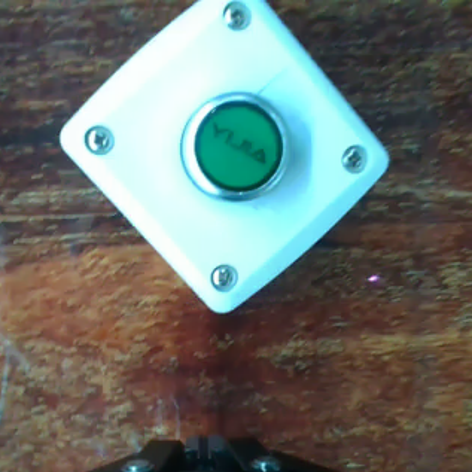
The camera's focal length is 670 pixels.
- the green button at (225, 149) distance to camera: 18cm
